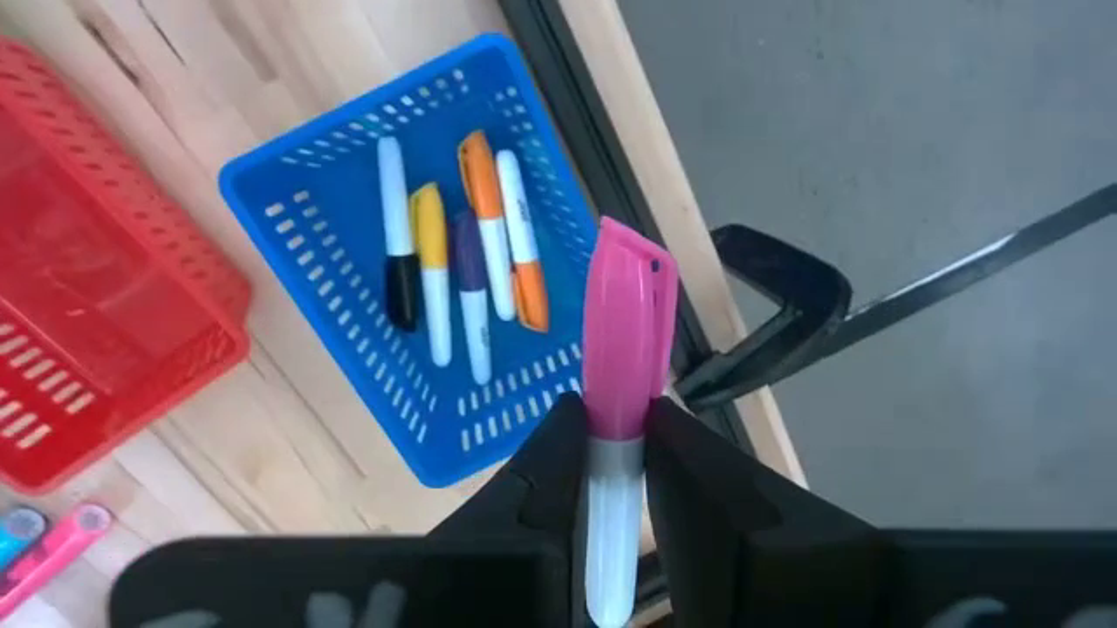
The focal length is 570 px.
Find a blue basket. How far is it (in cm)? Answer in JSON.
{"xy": [301, 185], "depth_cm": 24.0}
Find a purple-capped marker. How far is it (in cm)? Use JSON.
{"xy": [466, 234], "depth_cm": 25.7}
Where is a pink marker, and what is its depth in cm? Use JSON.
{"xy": [634, 271], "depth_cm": 9.4}
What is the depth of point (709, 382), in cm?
27.9
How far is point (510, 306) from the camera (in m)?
0.27
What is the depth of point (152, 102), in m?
0.23
